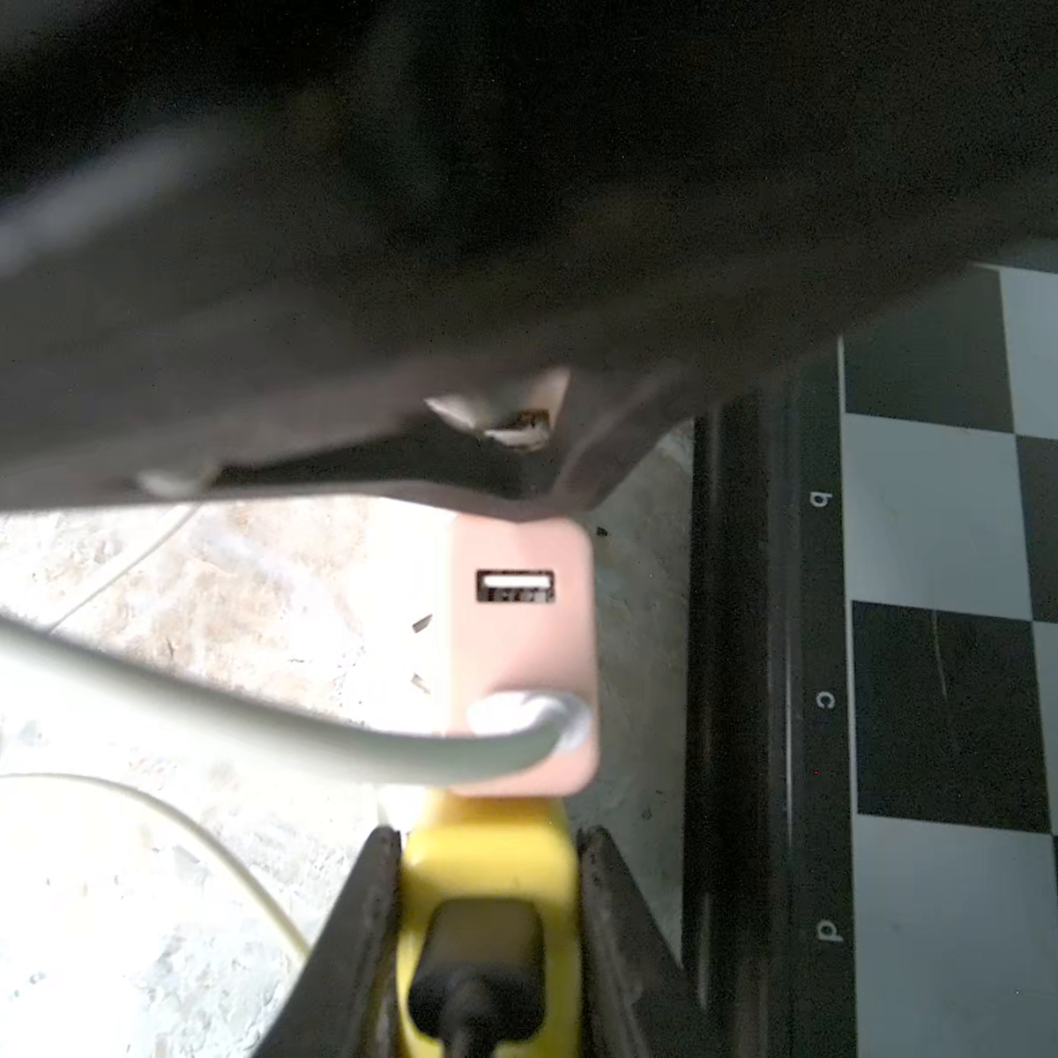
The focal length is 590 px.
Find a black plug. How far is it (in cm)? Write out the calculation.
Location: (476, 989)
Endpoints: (413, 977), (543, 977)
Span in the image = 543 − 413 = 130 px
Actual span ≈ 1.4 cm
Depth = focal length × actual span / span in the image = 590 × 1.4 / 130 = 6.4 cm
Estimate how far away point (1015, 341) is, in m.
0.14
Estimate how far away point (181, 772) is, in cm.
15.1
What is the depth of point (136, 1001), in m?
0.14
